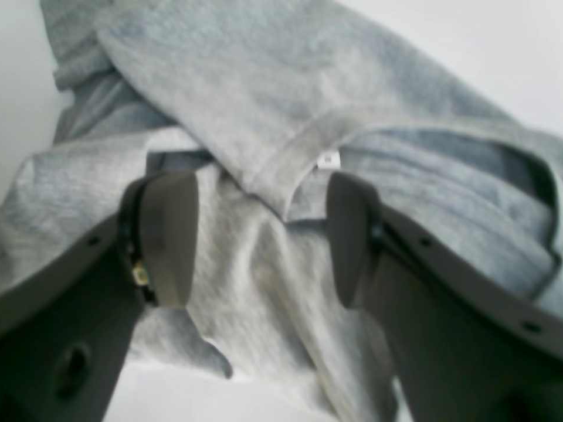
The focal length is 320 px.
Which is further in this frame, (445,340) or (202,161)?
(202,161)

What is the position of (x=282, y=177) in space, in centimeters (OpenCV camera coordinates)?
(0.0, -2.1, 20.4)

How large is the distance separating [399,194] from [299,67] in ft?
0.372

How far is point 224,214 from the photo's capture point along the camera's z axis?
0.205 meters

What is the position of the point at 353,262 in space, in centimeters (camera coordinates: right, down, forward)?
(2.1, 1.5, 9.4)

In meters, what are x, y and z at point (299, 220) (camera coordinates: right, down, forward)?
(0.011, 0.006, 0.205)

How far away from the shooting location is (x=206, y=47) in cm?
23.6

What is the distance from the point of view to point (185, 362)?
0.180 metres

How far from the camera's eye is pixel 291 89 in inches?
8.95

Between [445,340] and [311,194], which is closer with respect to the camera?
[445,340]

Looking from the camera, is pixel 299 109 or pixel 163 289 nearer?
pixel 163 289

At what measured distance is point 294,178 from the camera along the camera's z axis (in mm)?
203

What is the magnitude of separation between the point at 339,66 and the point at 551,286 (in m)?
0.190

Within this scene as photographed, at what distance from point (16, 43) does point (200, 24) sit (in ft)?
0.492

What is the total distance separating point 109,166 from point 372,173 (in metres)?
0.163

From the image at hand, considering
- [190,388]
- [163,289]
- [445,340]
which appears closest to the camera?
[445,340]

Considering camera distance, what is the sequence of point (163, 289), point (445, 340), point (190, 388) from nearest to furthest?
1. point (445, 340)
2. point (163, 289)
3. point (190, 388)

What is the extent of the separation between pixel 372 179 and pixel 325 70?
0.086 metres

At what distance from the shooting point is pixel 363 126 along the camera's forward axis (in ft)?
0.702

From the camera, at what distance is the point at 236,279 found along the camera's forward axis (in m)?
0.189

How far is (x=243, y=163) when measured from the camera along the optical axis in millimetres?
207

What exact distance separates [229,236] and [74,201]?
0.090 metres

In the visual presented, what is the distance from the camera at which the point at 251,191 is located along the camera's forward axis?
0.678 ft
